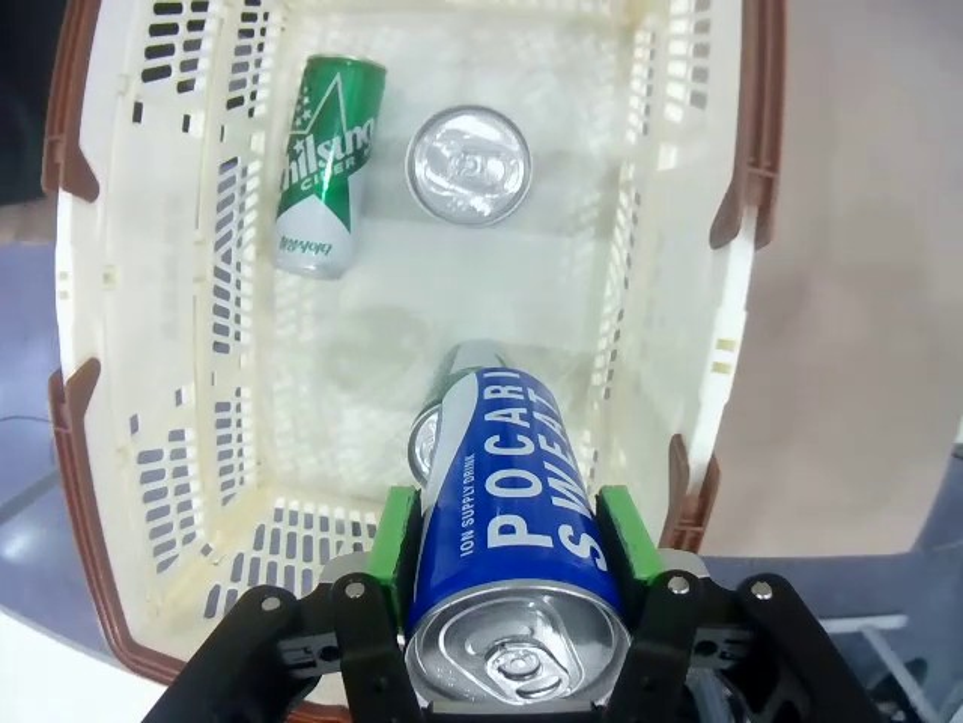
Operator: Taking depth into account, what's the distance between the green can at <324, 167> and the silver-topped can at <470, 164> in mm?
Robot: 119 mm
Operator: How far back from the lens is the silver-topped can at <470, 164> in mm?
Robot: 213 mm
Operator: Please report the distance between the lens and the green can at <324, 167>. Measure in mm.
Robot: 289 mm
Operator: In this image, is the silver-topped can at <470, 164> narrower than 100 mm? Write 1 for yes and 0 for no.
Robot: 1
